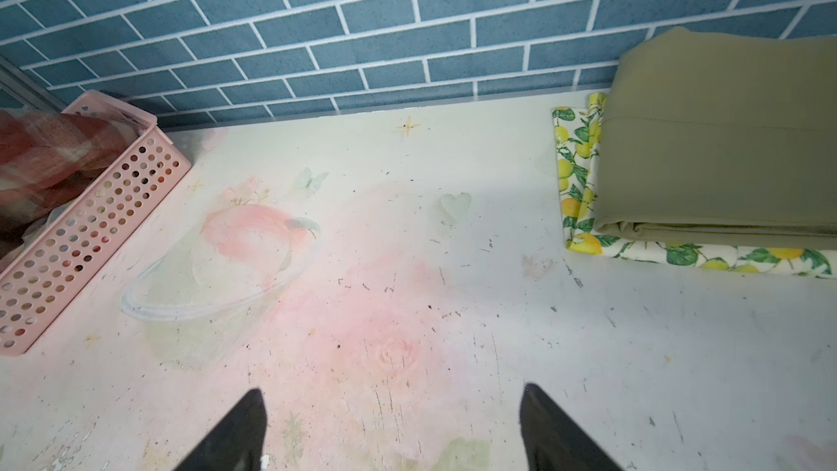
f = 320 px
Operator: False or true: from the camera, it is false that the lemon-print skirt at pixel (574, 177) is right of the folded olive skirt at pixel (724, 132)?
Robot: True
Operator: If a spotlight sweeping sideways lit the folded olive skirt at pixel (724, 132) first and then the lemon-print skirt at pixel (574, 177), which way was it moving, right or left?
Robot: Left
